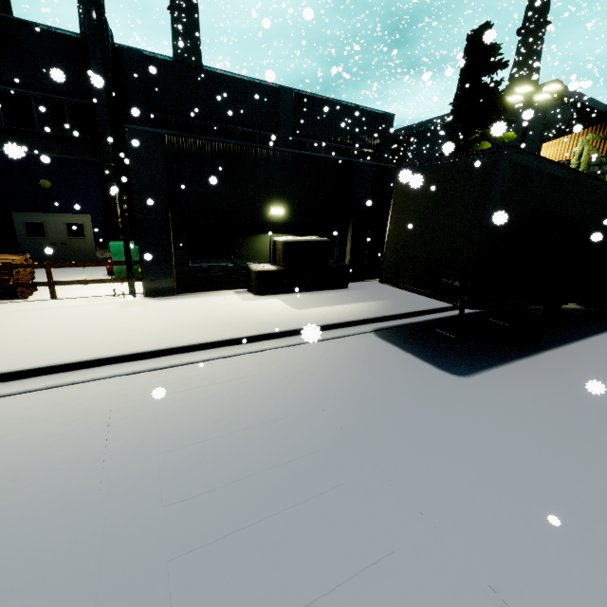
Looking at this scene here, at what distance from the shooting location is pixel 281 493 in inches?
133

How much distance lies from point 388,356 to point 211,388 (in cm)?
390

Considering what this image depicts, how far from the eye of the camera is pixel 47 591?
2441 millimetres

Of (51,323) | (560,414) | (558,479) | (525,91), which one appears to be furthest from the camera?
(525,91)

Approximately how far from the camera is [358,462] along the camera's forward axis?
3.86 metres

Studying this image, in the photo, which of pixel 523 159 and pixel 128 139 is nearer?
pixel 523 159

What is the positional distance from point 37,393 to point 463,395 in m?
7.32

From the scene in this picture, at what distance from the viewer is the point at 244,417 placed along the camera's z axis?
15.2ft

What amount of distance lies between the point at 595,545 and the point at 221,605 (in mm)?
3528

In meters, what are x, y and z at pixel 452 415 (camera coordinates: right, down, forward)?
(2.39, 1.80, 4.86)

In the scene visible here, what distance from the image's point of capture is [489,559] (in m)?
2.80

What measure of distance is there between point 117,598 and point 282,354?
4.68 meters

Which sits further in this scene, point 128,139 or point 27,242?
point 27,242

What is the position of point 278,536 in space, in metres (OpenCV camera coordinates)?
(-0.24, 2.24, 2.92)

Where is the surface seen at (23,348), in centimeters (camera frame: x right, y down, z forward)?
(-556, 89, 602)

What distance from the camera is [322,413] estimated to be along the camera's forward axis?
479cm

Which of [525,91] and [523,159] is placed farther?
[525,91]

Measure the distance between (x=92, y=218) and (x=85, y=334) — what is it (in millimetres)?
11354

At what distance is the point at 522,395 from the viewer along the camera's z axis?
5.53 meters

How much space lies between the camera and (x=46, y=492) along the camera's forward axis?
10.7 ft

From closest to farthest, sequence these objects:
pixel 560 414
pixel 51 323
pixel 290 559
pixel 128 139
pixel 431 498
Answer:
pixel 290 559 < pixel 431 498 < pixel 560 414 < pixel 51 323 < pixel 128 139

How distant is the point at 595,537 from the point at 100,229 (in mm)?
19276

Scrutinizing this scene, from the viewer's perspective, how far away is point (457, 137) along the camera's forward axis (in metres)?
19.3
